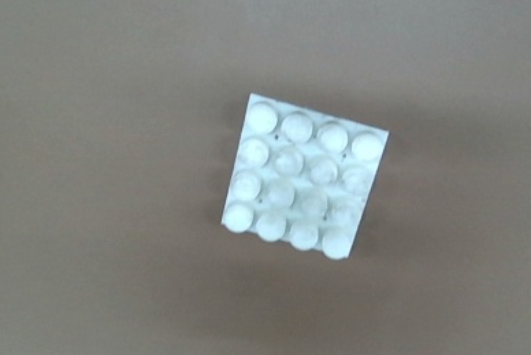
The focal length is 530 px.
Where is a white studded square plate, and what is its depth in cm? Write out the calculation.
Pixel: (307, 163)
Endpoints: (236, 161), (367, 196)
Size in the image = sqrt((367 - 236)**2 + (196 - 161)**2) = 136 px
True size ~ 12.3 cm
Distance from the camera = focal length * true size / size in the image = 530 * 12.3 / 136 = 47.9 cm
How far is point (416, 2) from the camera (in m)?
0.437
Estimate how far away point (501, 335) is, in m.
0.547
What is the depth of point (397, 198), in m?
0.502
